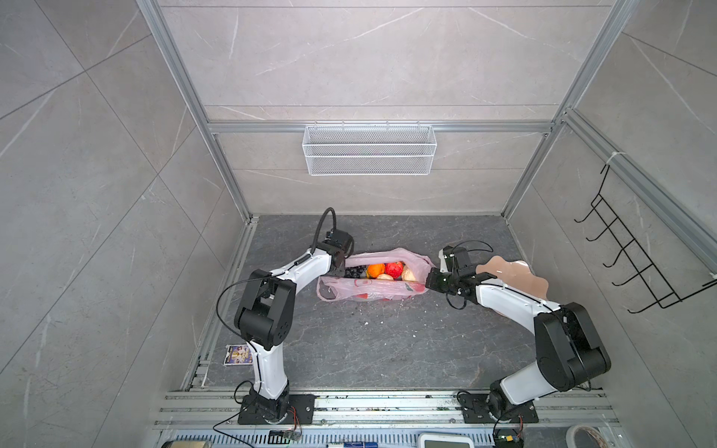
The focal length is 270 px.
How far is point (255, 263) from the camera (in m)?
1.073
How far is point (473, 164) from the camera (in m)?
1.076
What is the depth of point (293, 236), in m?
1.161
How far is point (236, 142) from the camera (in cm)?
100.4
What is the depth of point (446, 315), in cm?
93.3
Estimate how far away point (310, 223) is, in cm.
120.2
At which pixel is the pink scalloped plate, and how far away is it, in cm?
(518, 273), 99.4 cm
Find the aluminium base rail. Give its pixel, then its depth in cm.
(335, 411), 76.0 cm
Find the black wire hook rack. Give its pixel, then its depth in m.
(617, 229), 0.739 m
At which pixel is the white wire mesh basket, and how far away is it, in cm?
(321, 157), 100.7 cm
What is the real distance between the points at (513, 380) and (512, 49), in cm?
88.5
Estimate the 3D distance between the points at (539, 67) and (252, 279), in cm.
99.2
